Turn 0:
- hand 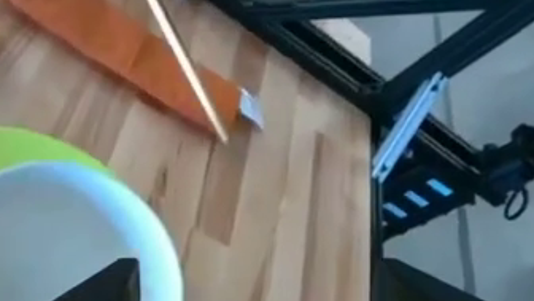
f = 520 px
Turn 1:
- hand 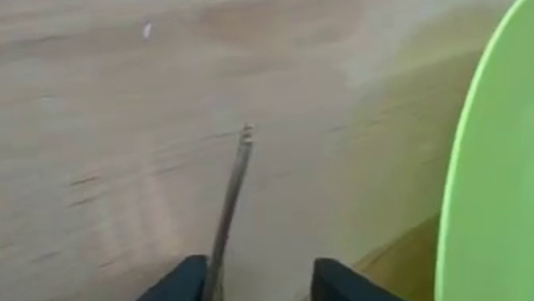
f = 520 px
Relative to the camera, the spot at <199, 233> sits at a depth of 0.1m.
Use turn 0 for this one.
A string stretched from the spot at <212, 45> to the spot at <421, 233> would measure 1.8m.
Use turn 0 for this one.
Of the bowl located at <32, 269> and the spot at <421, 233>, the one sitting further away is the spot at <421, 233>.
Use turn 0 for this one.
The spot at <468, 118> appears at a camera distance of 2.8m.
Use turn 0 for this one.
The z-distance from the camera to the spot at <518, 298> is 2.4m.
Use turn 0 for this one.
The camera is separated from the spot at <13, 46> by 0.4m.
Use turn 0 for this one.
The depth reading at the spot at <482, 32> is 0.6m.
